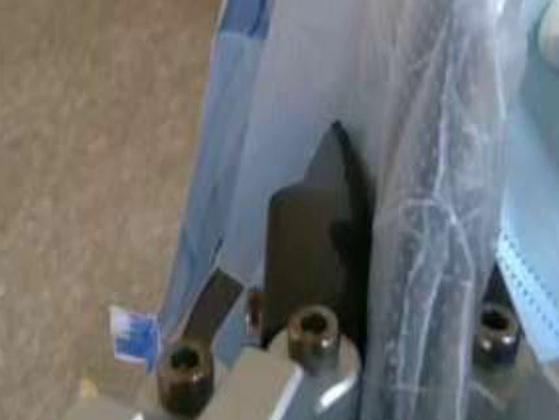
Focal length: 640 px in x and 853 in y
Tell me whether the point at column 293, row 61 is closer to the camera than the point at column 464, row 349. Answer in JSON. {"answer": false}
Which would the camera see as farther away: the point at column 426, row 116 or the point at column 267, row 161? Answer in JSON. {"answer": "point at column 267, row 161"}
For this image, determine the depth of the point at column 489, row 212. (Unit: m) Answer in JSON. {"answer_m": 0.102}
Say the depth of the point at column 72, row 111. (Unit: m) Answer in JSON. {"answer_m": 0.458}
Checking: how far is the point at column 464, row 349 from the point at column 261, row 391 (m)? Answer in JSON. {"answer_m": 0.033}
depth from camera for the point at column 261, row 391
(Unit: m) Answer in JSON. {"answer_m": 0.088}
